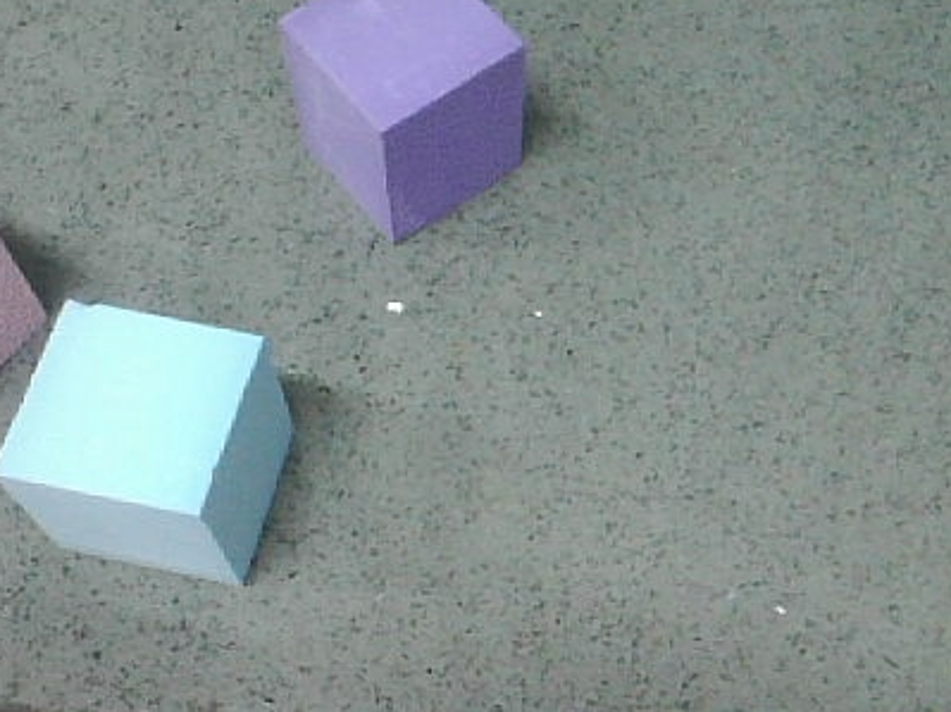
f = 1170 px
closer: the blue block at [146, 444] or the purple cube at [406, 70] = blue block
the blue block at [146, 444] width across (centimetres) = 8.0
